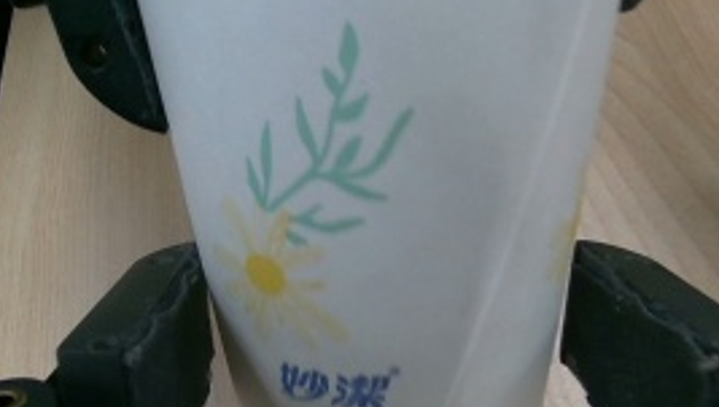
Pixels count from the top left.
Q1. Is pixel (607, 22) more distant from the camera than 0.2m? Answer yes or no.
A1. no

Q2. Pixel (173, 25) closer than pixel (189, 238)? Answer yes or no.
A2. yes

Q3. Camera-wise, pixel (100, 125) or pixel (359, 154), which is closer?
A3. pixel (359, 154)

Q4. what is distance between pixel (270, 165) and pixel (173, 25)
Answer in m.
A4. 0.018m

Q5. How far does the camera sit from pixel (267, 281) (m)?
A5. 0.073m

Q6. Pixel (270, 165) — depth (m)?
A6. 0.065m

